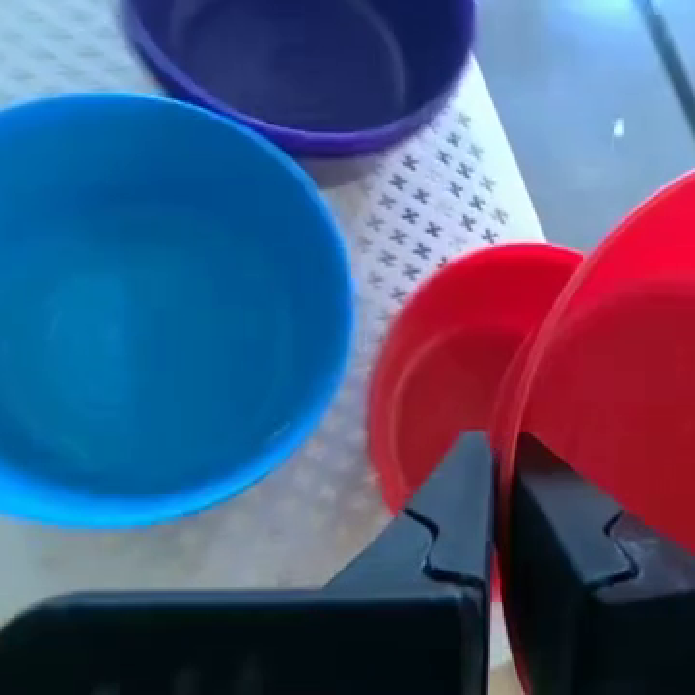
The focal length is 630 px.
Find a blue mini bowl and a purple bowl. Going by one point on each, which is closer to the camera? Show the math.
Blue mini bowl: at (101, 278), depth: about 19.7 cm
Purple bowl: at (333, 74), depth: about 24.9 cm
Depths: 19.7 < 24.9
Answer: blue mini bowl
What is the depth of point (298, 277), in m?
0.193
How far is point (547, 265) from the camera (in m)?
0.212
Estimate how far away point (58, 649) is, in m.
0.035
